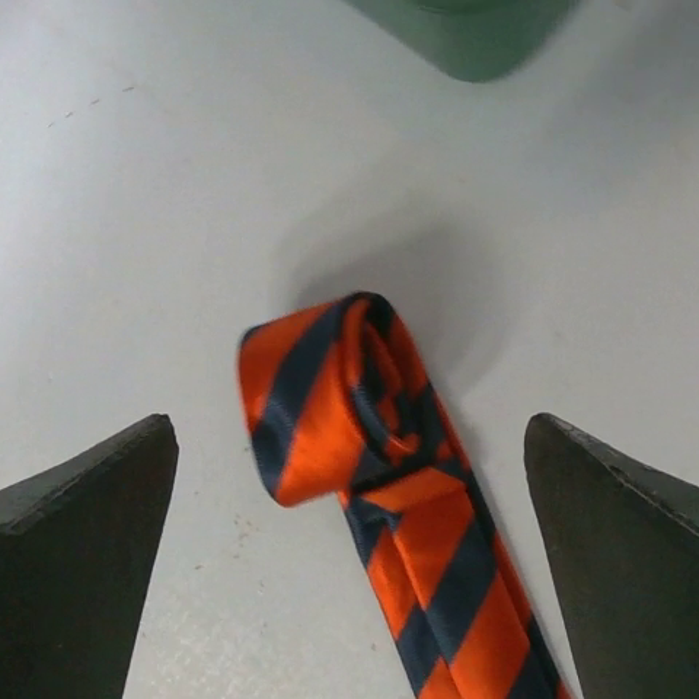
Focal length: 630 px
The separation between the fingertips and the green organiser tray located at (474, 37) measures 5.3 inches.
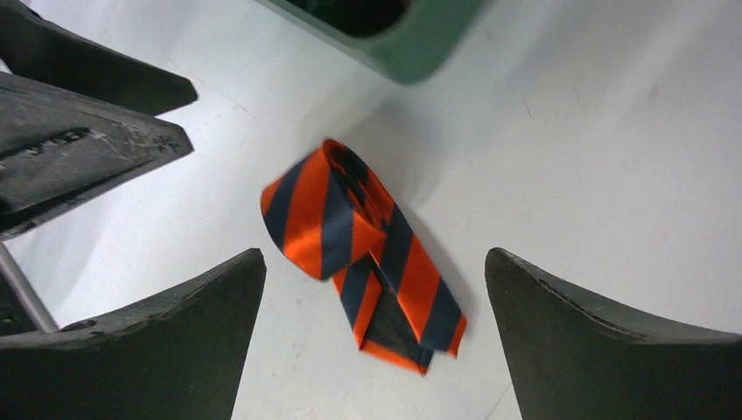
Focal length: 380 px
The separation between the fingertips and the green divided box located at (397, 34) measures 4.4 inches.
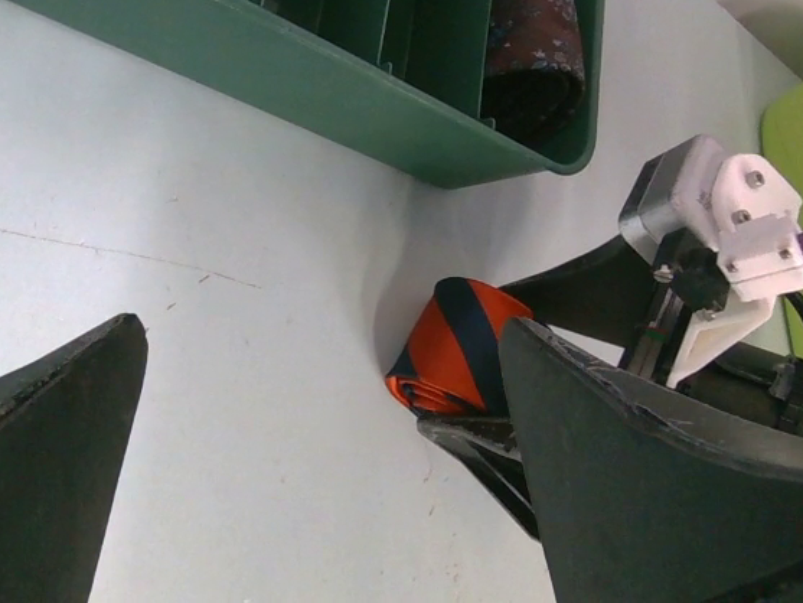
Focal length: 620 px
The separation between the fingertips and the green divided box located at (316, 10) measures 9.2 inches.
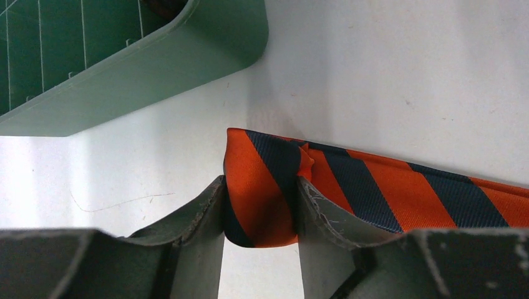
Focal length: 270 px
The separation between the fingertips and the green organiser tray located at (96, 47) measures 6.3 inches.
